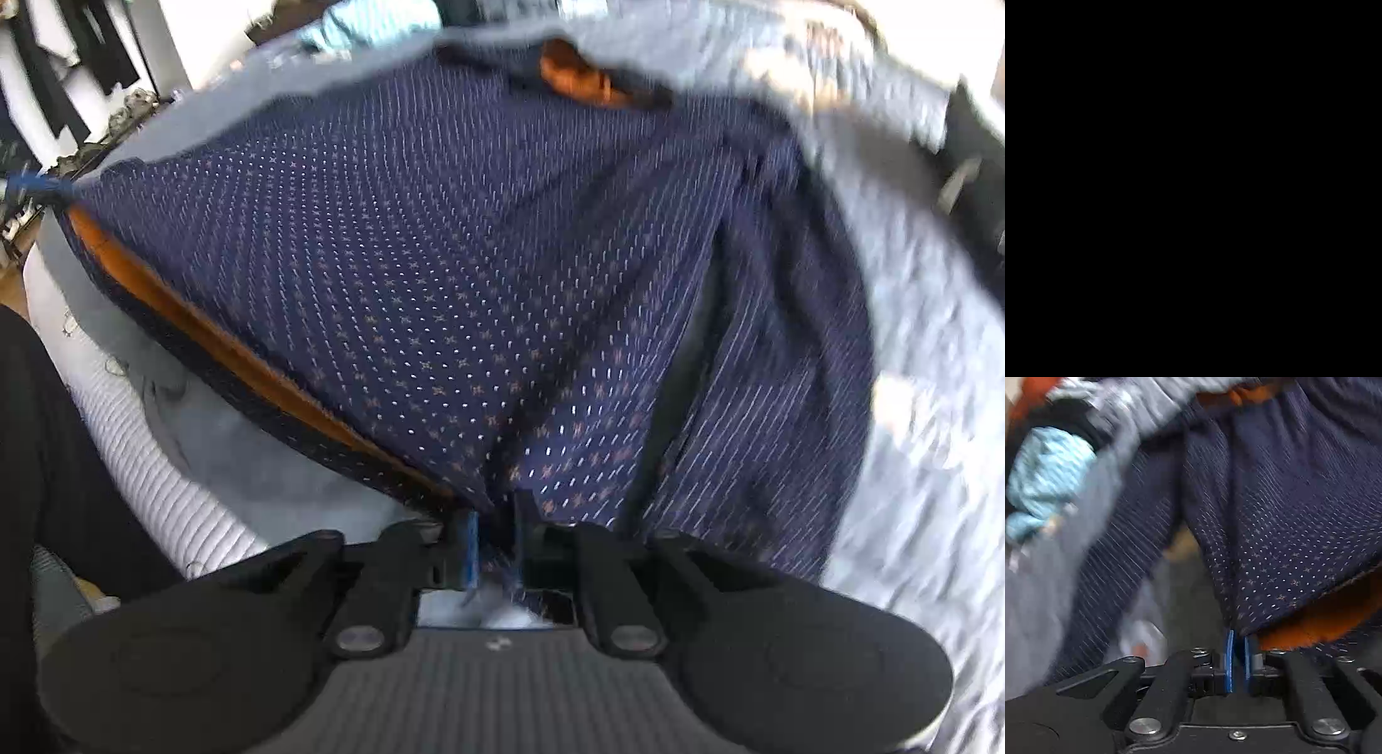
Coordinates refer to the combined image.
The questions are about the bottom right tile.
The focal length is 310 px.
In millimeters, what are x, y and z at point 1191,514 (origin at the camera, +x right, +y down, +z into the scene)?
(-3, -63, 385)

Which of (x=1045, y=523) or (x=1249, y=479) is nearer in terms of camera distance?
(x=1249, y=479)

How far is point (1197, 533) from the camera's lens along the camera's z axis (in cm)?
36.0

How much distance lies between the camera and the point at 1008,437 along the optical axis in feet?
2.410

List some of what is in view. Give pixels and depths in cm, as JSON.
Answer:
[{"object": "navy garment", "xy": [1313, 493], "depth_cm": 31.7}]

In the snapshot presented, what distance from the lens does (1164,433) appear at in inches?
19.85

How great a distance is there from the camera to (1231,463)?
1.369ft

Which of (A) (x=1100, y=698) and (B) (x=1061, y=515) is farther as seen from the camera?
(B) (x=1061, y=515)

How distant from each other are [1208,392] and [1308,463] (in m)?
0.288

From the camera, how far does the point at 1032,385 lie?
2.814ft

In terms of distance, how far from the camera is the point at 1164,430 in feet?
1.680

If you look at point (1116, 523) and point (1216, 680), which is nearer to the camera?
point (1216, 680)

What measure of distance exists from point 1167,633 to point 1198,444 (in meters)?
0.299

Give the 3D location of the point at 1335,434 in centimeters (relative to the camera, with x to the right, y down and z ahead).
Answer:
(18.7, -17.8, 36.6)

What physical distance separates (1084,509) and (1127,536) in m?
0.163

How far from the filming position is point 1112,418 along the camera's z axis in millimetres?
682

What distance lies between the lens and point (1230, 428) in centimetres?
47.4

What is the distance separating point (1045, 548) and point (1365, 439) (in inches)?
21.54
